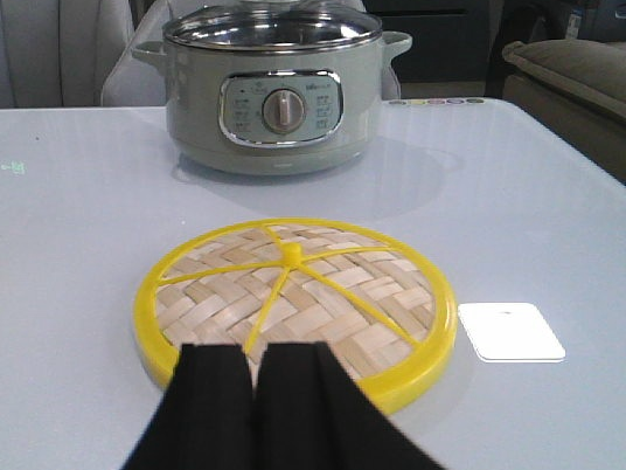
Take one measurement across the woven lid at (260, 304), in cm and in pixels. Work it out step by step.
Physical span ≈ 21.3 cm
Edge pixels: (139, 289), (454, 328)
Span in pixels = √((454 - 139)² + (328 - 289)²) = 317 px
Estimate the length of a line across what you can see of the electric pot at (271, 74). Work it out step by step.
Physical span ≈ 25.8 cm
Edge pixels: (166, 23), (370, 135)
Span in pixels = √((370 - 166)² + (135 - 23)²) = 233 px
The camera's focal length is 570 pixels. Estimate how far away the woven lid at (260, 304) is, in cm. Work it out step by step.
Depth = focal length · physical span / span in pixels = 570 · 21.3 / 317 = 38.3 cm
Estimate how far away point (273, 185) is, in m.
0.609
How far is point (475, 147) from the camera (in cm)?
68.6
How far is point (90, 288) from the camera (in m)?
0.450
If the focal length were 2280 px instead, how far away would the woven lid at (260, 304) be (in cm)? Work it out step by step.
Depth = focal length · physical span / span in pixels = 2280 · 21.3 / 317 = 153.2 cm
